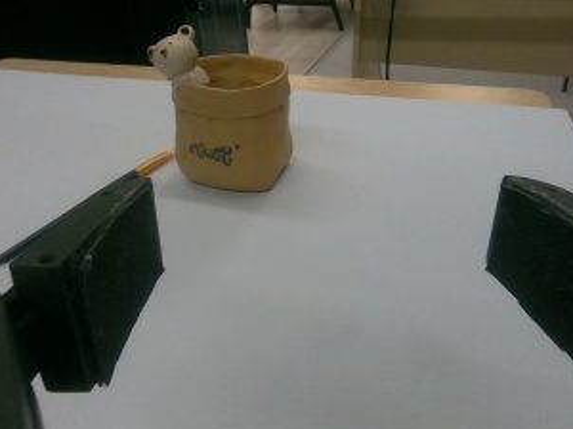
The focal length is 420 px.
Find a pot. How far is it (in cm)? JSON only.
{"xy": [235, 122], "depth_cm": 26.3}
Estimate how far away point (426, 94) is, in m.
0.466
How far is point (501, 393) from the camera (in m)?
0.168
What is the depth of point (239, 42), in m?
2.071
